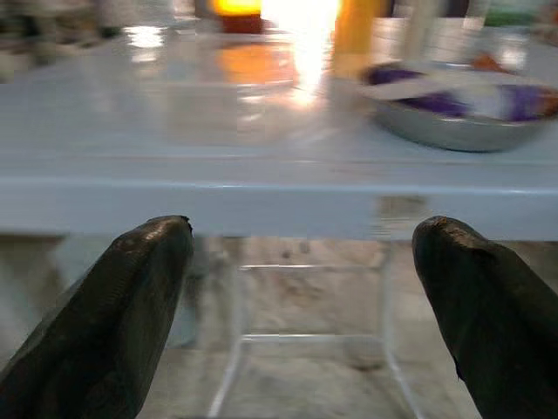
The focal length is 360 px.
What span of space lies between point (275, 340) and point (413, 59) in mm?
742

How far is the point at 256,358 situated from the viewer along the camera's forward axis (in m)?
0.934

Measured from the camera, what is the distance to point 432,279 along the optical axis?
9.0 cm

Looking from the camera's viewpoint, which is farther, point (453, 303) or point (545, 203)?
point (545, 203)

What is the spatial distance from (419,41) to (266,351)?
2.676ft

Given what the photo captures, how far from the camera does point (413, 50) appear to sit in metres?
0.409

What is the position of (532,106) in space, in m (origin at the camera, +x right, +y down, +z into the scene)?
(0.180, -0.073, 0.256)

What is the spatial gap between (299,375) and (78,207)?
32.24 inches

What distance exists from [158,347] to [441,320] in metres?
0.066

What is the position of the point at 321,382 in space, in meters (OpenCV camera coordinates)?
(0.097, 0.434, 0.888)

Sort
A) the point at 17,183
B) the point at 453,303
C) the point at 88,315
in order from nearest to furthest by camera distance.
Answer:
the point at 88,315, the point at 453,303, the point at 17,183

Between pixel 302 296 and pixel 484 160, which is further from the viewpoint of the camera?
pixel 302 296

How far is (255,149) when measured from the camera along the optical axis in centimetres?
25.3

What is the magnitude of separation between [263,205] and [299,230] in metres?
0.029

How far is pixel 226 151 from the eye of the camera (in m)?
0.250

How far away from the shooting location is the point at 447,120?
0.239m

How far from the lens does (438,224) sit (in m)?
0.092

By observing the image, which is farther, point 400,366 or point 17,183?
point 400,366

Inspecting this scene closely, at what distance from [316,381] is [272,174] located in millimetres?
810

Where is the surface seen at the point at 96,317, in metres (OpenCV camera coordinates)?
(-0.030, 0.017, 0.057)

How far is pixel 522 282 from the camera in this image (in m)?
0.066

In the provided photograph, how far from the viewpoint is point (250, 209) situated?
0.220 meters

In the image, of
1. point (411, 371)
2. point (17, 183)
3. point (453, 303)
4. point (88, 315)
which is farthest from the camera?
point (411, 371)
